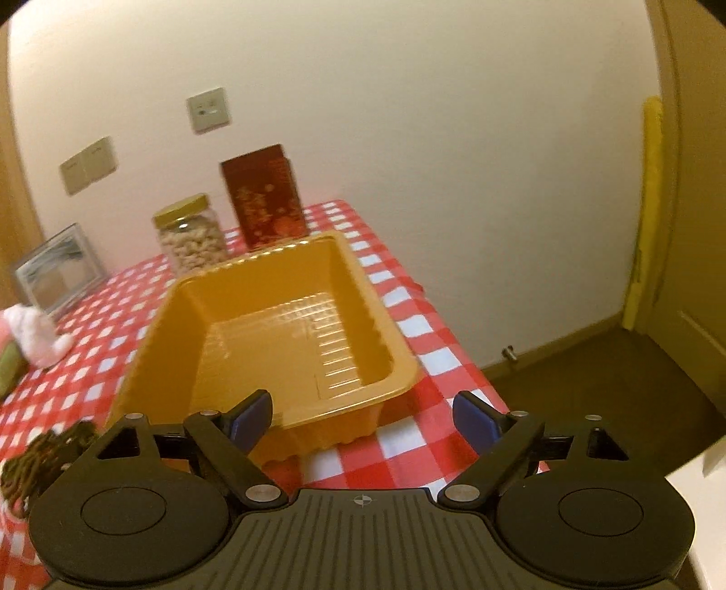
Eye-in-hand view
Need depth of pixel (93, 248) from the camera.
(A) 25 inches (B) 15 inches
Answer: (A) 25 inches
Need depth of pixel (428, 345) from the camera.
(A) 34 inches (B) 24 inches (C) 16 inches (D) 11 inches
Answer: (D) 11 inches
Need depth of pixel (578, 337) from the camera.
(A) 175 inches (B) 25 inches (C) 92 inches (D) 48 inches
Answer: (D) 48 inches
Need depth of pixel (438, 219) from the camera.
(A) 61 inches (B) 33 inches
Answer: (B) 33 inches
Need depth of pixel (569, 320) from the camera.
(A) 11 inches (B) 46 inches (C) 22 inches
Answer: (B) 46 inches
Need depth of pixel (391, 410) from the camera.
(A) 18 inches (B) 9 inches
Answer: (B) 9 inches
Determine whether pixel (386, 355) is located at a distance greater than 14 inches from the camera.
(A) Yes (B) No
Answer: (B) No
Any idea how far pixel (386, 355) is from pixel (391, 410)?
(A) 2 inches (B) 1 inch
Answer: (A) 2 inches
